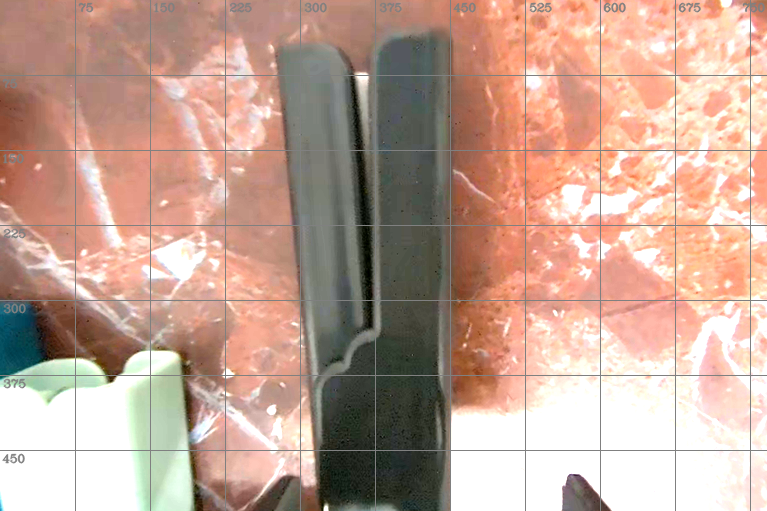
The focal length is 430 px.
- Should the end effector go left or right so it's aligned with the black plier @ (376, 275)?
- Left
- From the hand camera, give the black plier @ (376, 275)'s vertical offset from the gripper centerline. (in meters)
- Up: 0.044 metres
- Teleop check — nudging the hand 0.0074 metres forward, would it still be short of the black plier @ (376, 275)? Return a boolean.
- True
